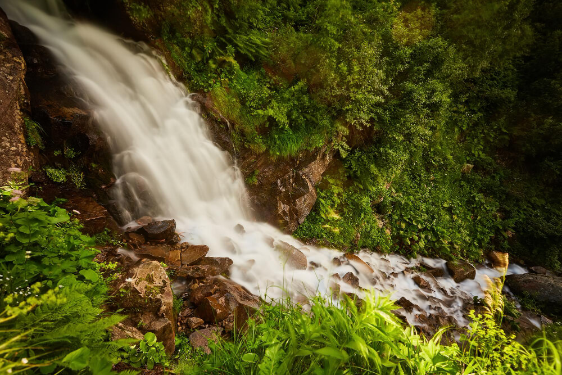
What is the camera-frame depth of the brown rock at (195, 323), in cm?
301.2
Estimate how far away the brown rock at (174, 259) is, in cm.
383.0
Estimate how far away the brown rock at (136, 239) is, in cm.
385.5
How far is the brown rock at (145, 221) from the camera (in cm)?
428.5
